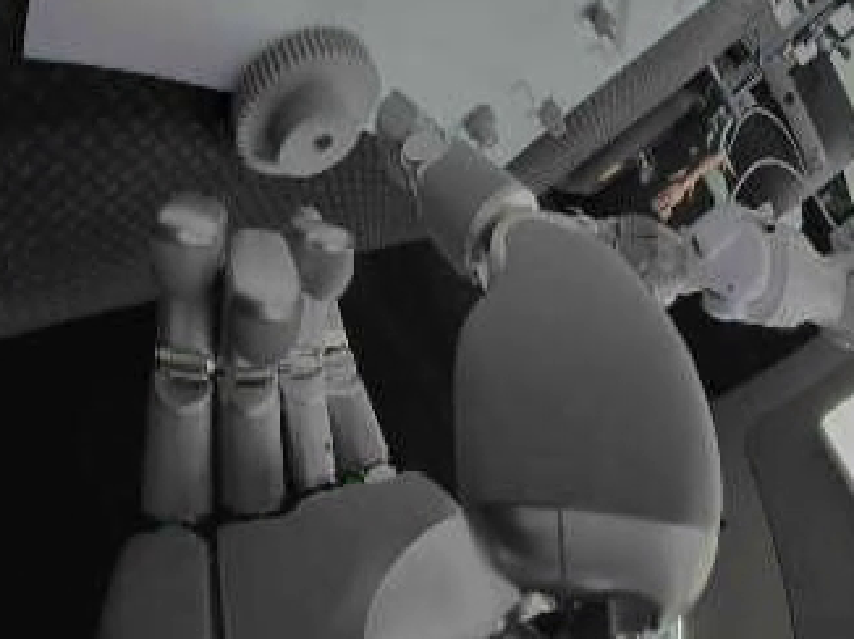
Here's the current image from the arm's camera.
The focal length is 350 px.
From the image, the width of the gear is estimated at 2.3 inches.
The gear lies at roughly 4.5 inches from the camera.
